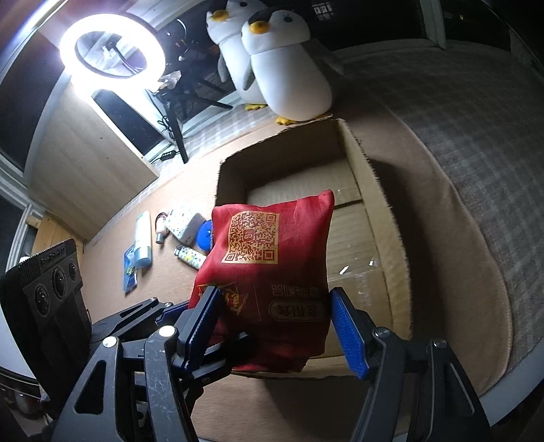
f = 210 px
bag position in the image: (268,273)
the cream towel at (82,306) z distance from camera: can't see any cream towel
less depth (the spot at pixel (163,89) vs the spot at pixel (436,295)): the spot at pixel (436,295)
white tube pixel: (142,238)
